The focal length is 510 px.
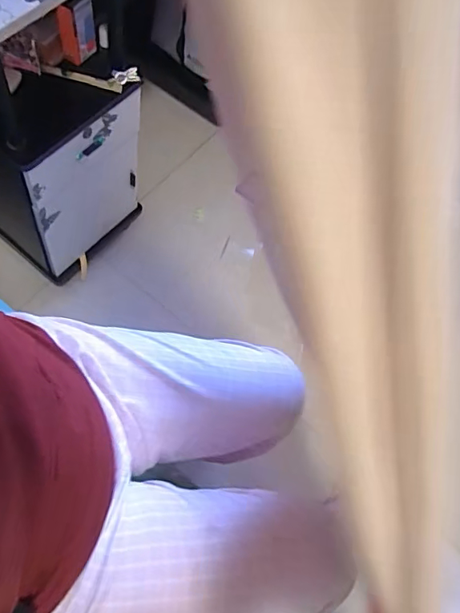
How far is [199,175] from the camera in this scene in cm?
141.9

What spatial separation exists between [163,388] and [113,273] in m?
0.780

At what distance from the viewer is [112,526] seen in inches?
19.31

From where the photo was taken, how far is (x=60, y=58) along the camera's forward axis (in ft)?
2.934

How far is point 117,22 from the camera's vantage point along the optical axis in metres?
1.293

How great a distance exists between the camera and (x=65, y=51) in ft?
2.921

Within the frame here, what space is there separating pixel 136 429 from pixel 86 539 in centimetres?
15.5

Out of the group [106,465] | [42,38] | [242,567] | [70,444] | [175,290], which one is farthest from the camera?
[175,290]

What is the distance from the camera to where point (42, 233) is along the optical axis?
3.254 ft

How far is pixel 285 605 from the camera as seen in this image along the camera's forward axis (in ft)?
1.746

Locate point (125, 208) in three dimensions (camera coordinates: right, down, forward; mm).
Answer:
(-264, -240, 1222)

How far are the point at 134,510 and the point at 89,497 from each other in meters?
0.104

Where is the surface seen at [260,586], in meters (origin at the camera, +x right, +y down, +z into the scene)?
(0.024, 0.270, 0.517)

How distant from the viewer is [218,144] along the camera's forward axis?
4.870 ft

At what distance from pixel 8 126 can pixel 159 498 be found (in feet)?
2.078

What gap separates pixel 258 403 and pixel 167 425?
4.65 inches

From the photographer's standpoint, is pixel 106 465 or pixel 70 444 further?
pixel 106 465

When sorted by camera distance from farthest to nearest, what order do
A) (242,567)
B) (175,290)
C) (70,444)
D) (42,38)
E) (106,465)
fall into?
(175,290) > (42,38) > (242,567) > (106,465) > (70,444)

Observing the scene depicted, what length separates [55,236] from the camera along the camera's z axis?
1044 millimetres

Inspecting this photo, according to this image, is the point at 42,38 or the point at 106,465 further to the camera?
the point at 42,38

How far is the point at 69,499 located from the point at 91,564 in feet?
0.332

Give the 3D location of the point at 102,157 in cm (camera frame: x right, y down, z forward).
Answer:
(-25.6, -29.4, 97.4)
